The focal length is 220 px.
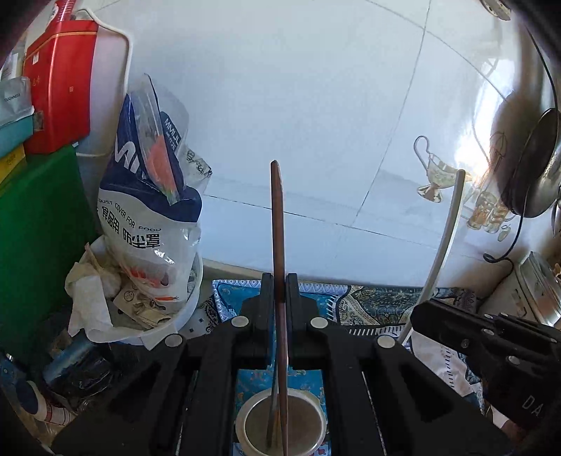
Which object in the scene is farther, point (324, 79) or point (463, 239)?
point (463, 239)

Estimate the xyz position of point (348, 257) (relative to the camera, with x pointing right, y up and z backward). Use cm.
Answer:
(10.9, -5.0, -33.6)

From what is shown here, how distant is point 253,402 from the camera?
16.2 centimetres

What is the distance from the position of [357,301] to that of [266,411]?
0.903ft

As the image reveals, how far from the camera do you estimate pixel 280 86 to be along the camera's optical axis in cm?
19.4

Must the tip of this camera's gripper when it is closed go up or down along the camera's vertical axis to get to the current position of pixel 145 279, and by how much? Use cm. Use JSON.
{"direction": "down", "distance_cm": 2.3}

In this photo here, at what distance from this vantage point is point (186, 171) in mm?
168

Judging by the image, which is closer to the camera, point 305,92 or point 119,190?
point 119,190

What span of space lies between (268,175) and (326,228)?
0.112m

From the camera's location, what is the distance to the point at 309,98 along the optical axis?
201 mm

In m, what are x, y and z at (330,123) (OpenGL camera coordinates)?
(0.055, 0.114, -0.216)

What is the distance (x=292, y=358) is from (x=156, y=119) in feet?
0.548

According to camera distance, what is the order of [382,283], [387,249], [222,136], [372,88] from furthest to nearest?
[382,283] → [387,249] → [222,136] → [372,88]

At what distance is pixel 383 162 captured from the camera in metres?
0.238

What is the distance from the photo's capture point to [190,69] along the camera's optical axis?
0.589ft

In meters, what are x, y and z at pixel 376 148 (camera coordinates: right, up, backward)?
(0.114, 0.093, -0.228)

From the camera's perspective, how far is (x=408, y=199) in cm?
26.5

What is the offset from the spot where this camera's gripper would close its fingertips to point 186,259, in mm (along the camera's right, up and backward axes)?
(-99, 0, -79)

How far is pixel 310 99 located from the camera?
201 millimetres

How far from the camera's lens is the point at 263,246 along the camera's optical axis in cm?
32.8

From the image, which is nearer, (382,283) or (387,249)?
(387,249)

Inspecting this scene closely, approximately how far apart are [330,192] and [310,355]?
0.227 meters

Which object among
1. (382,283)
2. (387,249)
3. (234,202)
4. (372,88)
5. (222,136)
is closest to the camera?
(372,88)

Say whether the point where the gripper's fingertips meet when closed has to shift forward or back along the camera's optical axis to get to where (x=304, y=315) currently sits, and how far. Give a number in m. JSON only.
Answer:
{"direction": "back", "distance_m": 0.046}

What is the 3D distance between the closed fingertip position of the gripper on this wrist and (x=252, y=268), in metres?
0.236

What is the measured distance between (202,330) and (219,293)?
6.9 cm

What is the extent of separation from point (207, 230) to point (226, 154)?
125mm
